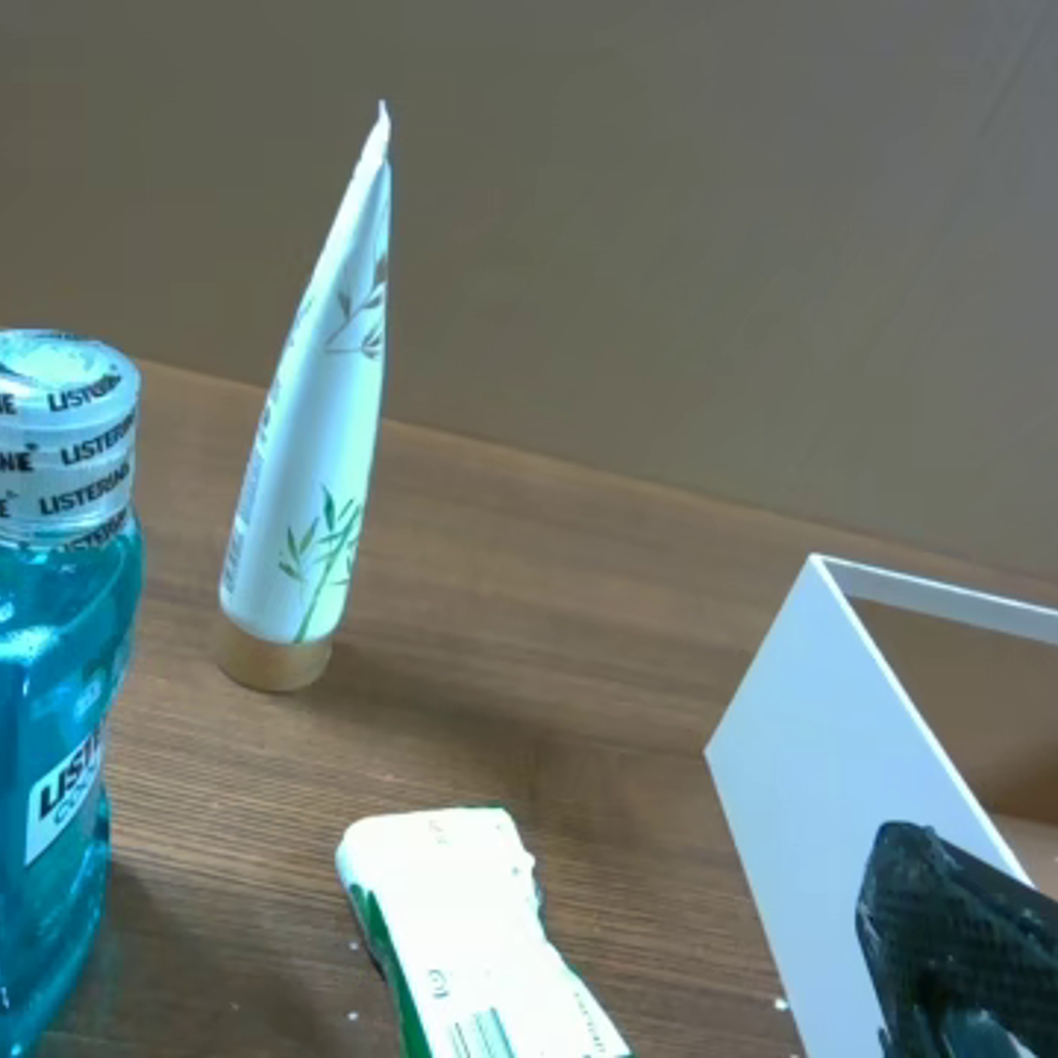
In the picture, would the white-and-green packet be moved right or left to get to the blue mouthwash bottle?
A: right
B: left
B: left
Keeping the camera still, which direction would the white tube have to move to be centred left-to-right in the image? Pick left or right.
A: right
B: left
A: right
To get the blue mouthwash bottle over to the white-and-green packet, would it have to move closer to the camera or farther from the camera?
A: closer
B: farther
B: farther
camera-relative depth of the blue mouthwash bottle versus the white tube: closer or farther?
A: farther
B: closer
B: closer
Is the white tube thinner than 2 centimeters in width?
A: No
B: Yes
A: No
